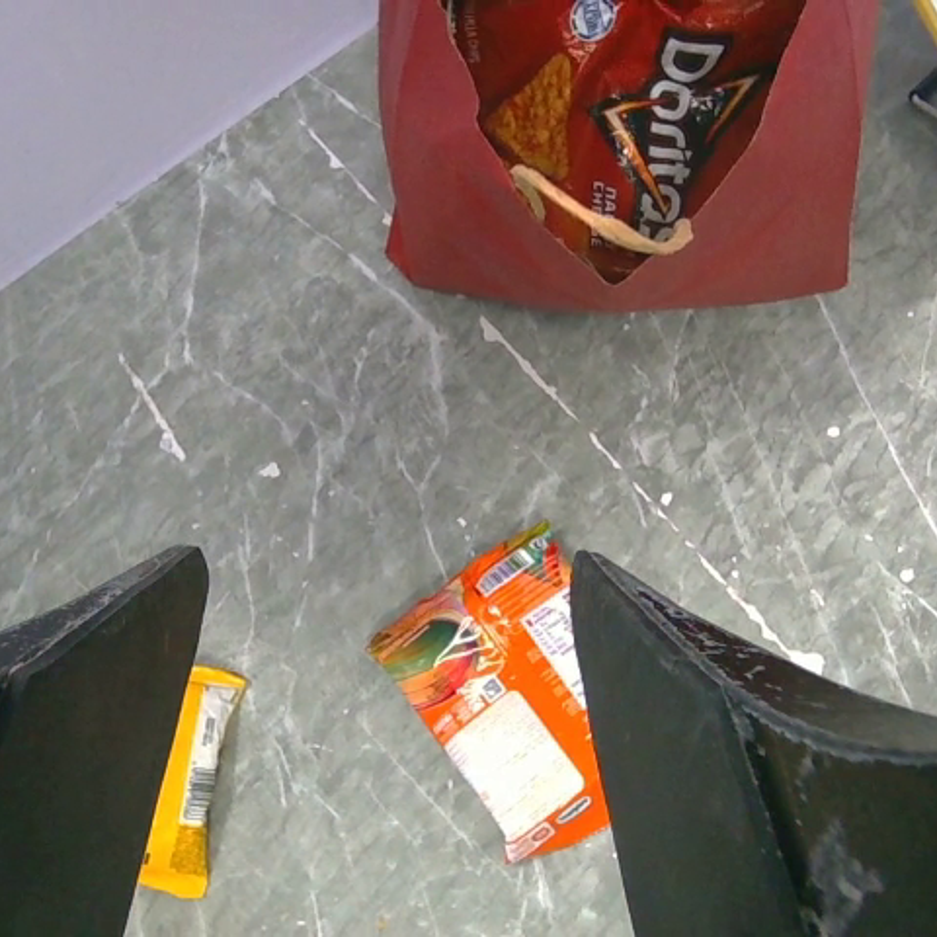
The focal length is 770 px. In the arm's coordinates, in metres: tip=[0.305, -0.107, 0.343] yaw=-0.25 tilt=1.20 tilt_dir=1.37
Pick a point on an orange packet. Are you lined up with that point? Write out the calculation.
Orange packet: at (481, 658)
Spot straight below the gripper: (495, 678)
Gap right in the picture ≈ -0.009 m
Gap up in the picture ≈ 0.011 m
Picture right, in the arm's axes = (cos(yaw), sin(yaw)) = (cos(-0.25), sin(-0.25)) = (0.969, -0.247)
Picture up, in the arm's axes = (-sin(yaw), cos(yaw)) = (0.247, 0.969)
Move = gap right × picture right + gap up × picture up = -0.009 × (0.969, -0.247) + 0.011 × (0.247, 0.969) = (-0.006, 0.013) m
Target = tip + move = (0.305, -0.107) + (-0.006, 0.013) = (0.299, -0.094) m
Length of the move = √((-0.006)² + 0.013²) = 0.014 m
Lined up (within 0.02 m)? 0.014 < 0.02, so yes
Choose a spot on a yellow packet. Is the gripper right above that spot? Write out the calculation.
Yellow packet: at (176, 854)
Spot straight below the gripper: (495, 678)
Gap right in the picture ≈ -0.187 m
Gap up in the picture ≈ -0.097 m
Picture right, in the arm's axes = (cos(yaw), sin(yaw)) = (cos(-0.25), sin(-0.25)) = (0.969, -0.247)
Picture up, in the arm's axes = (-sin(yaw), cos(yaw)) = (0.247, 0.969)
Move = gap right × picture right + gap up × picture up = -0.187 × (0.969, -0.247) + (-0.097) × (0.247, 0.969) = (-0.205, -0.048) m
Target = tip + move = (0.305, -0.107) + (-0.205, -0.048) = (0.100, -0.155) m
Length of the move = √((-0.205)² + (-0.048)²) = 0.211 m
Lined up (within 0.02 m)? 0.211 ≥ 0.02, so no
